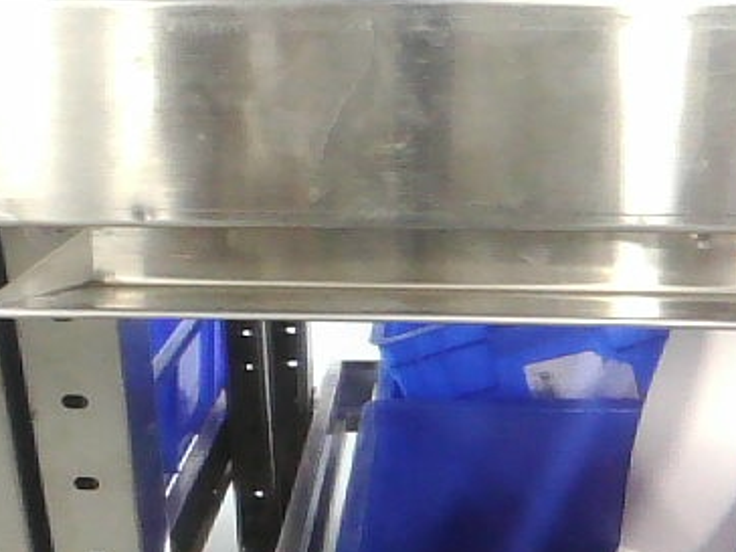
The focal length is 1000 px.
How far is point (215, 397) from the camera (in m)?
1.281
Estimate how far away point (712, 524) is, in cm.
85.8
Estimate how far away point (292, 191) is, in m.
0.303
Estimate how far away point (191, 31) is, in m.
0.293
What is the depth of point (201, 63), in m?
0.295
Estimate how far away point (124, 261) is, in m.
0.343
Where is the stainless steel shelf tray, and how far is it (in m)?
(684, 160), 0.293 m
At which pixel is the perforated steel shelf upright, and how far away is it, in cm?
(35, 520), 51.6 cm
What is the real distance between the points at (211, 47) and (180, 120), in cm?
2.4
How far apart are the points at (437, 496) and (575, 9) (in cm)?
71.7
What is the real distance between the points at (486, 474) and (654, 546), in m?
0.164
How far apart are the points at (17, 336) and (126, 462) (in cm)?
8.5
